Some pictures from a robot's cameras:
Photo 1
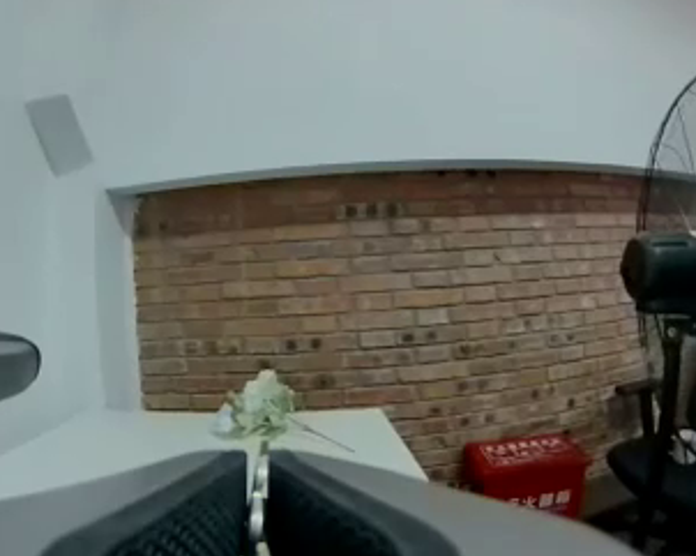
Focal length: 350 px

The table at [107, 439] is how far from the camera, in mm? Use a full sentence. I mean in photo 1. From where the picture was taken, the table at [107, 439] is about 592 millimeters away.
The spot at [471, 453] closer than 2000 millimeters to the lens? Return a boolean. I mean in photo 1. true
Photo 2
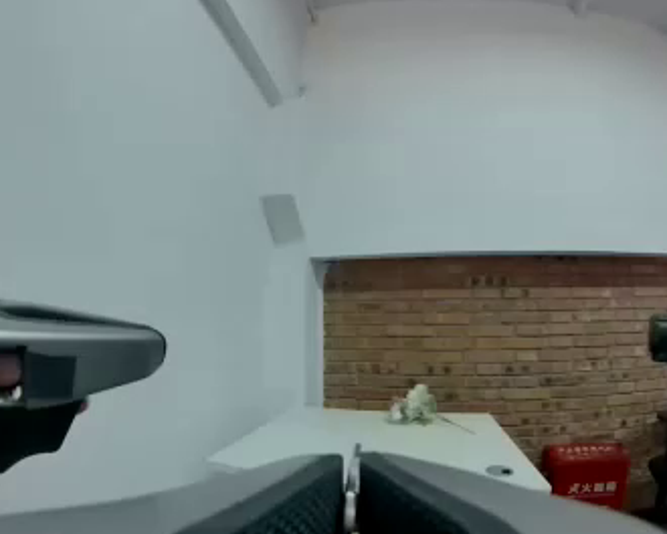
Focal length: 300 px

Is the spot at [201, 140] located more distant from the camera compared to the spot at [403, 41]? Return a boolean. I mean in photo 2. false
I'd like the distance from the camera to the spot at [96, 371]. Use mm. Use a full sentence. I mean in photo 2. From the lens, the spot at [96, 371] is about 122 millimeters away.
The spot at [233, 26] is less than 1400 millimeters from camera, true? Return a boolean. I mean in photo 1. true
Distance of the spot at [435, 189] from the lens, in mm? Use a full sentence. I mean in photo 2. In camera coordinates, the spot at [435, 189] has a depth of 1336 millimeters.
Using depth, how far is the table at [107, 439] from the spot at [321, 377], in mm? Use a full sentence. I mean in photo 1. The estimated distance from the spot at [321, 377] to the table at [107, 439] is 645 millimeters.
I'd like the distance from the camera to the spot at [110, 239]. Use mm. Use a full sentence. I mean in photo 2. The z-distance from the camera to the spot at [110, 239] is 595 millimeters.
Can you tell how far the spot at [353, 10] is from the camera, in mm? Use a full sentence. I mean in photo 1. Along the camera's viewing axis, the spot at [353, 10] is 1039 millimeters out.
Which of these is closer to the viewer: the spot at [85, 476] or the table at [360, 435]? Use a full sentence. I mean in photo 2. Of the spot at [85, 476] and the table at [360, 435], the shallower in depth is the spot at [85, 476].
